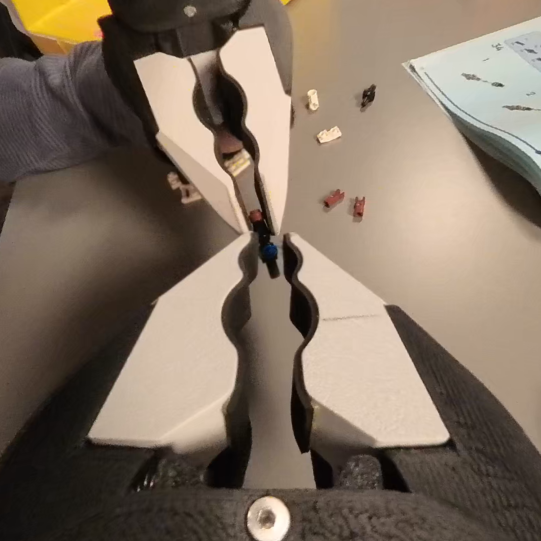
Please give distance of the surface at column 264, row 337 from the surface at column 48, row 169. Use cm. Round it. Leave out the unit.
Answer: 26
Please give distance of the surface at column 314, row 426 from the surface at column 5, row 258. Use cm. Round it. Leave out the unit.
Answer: 30
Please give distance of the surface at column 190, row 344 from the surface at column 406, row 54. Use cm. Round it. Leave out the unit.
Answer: 33
